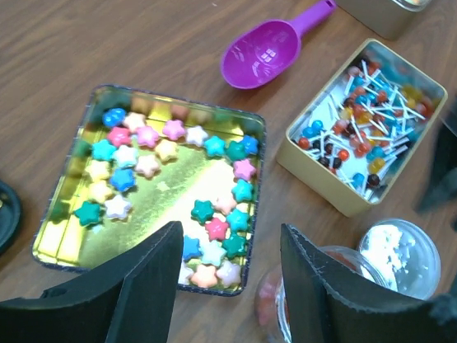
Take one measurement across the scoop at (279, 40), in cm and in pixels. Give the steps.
Physical size ≈ 5.8 cm
Endpoints: (267, 20), (293, 63)
Apparent size = sqrt((293 - 267)^2 + (63 - 20)^2) = 50 px
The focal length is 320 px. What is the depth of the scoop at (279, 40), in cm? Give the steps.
Depth = focal length * physical size / apparent size = 320 * 5.8 / 50 = 37.1 cm
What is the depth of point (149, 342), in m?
0.095
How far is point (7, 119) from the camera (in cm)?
33.3
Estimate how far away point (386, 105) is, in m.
0.391
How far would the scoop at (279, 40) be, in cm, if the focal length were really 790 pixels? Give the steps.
Depth = focal length * physical size / apparent size = 790 * 5.8 / 50 = 91.6 cm
